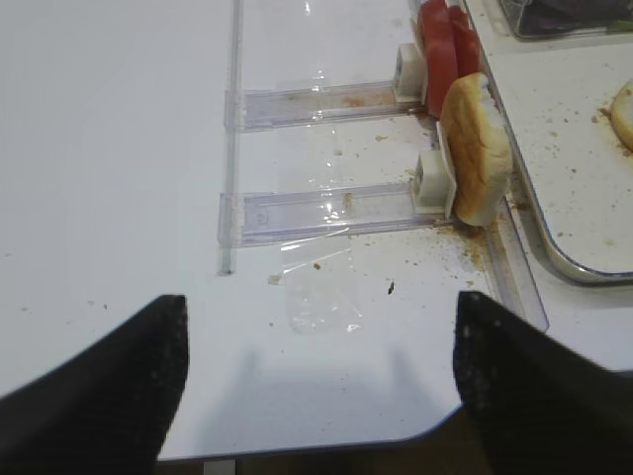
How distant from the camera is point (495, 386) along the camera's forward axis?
0.318 ft

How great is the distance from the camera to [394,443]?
24.9 cm

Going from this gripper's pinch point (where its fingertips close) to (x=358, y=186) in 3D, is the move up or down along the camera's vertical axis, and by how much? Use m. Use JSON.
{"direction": "up", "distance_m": 0.048}

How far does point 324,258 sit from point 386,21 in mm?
243

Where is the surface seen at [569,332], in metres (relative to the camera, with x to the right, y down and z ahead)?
(0.141, 0.066, 0.274)

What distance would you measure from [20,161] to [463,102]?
324mm

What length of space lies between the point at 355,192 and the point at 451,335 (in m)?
0.114

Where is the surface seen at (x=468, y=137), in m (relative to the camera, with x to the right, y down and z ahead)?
(0.083, -0.043, 0.269)

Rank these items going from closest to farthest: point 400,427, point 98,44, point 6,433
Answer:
point 6,433 → point 400,427 → point 98,44

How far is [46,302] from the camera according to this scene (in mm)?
306

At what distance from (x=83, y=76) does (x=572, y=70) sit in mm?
401

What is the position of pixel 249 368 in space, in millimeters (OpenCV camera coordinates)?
(-38, 87, 274)

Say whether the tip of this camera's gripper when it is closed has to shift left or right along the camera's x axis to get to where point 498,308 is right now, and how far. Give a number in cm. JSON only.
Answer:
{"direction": "right", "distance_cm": 3.8}

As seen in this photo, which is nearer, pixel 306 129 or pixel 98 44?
pixel 306 129

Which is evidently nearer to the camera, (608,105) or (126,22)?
(608,105)

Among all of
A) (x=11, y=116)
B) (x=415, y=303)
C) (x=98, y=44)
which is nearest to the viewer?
(x=415, y=303)

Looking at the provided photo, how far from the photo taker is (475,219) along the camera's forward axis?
0.928 ft

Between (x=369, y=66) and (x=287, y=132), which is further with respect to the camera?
(x=369, y=66)

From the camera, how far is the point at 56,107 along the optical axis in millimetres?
401

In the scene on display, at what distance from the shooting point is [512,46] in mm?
402

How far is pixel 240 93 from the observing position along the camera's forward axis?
39.6cm

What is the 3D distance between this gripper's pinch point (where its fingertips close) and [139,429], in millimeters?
47

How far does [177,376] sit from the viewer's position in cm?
11.2

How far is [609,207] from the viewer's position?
0.313m

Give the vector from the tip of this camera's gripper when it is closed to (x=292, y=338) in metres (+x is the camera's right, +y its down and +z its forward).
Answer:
(-0.016, 0.044, 0.161)

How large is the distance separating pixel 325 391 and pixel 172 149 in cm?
21.1

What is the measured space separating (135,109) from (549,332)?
1.108ft
